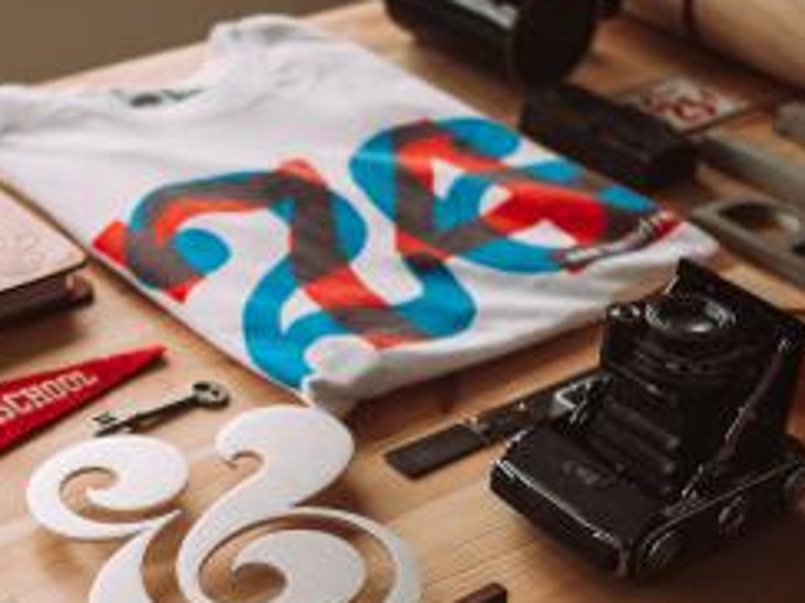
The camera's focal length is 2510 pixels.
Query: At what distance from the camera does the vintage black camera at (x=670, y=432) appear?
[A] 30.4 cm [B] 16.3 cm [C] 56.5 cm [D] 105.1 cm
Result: [D] 105.1 cm
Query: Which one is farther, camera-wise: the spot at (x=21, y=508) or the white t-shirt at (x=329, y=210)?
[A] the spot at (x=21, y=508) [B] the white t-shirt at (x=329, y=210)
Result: [B] the white t-shirt at (x=329, y=210)
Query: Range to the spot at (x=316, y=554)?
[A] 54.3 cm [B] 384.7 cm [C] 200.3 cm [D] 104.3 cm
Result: [D] 104.3 cm
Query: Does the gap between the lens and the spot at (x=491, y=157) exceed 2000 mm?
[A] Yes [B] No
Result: [B] No
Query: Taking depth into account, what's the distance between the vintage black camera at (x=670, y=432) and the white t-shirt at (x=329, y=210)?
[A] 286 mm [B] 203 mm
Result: [A] 286 mm
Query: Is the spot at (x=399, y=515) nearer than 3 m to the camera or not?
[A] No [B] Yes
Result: [B] Yes
